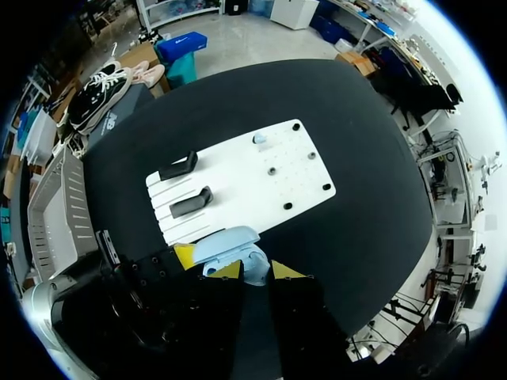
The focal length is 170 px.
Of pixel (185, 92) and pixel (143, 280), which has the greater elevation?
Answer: pixel (143, 280)
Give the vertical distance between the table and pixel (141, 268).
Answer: approximately 0.147 m
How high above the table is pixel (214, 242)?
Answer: approximately 0.155 m
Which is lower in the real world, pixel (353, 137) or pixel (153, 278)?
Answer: pixel (353, 137)
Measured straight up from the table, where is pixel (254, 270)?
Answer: approximately 0.155 m
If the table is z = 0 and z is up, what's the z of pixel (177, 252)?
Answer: approximately 0.146 m
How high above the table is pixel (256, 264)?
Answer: approximately 0.156 m
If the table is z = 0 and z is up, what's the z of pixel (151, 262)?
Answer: approximately 0.147 m
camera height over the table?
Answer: approximately 0.263 m
